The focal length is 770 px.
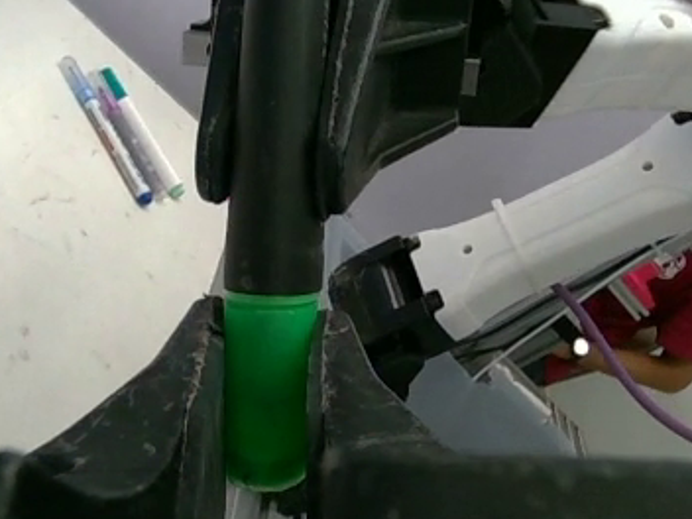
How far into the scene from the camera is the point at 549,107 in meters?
0.337

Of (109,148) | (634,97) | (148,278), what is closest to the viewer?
(634,97)

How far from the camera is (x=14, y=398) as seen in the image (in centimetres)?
40.2

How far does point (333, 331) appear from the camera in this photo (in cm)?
12.8

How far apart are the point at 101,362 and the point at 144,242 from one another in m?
0.120

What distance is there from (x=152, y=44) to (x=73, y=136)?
0.652 feet

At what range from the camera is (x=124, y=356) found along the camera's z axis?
0.482 m

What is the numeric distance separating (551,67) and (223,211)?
0.400 metres

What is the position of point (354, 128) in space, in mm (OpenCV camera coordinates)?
(1, -23, 138)

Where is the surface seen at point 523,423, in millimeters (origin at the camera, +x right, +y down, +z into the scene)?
(211, 195, 938)

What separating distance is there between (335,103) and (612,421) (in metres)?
2.364

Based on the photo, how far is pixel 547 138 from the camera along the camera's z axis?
2.619 ft

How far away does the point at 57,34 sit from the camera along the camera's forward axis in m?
0.610

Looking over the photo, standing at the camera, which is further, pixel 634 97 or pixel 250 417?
pixel 634 97

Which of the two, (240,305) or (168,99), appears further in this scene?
(168,99)

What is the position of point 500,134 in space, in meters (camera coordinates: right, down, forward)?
(0.157, -0.128, 0.796)

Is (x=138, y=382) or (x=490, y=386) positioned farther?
(x=490, y=386)

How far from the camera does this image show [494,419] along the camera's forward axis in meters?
0.878

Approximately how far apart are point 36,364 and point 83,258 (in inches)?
3.76

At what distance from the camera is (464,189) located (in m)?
0.836

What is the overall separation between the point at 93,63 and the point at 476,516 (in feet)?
2.150

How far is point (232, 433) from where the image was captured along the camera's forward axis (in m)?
0.092

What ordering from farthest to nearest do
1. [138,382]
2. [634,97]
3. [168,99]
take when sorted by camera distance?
[168,99] → [634,97] → [138,382]
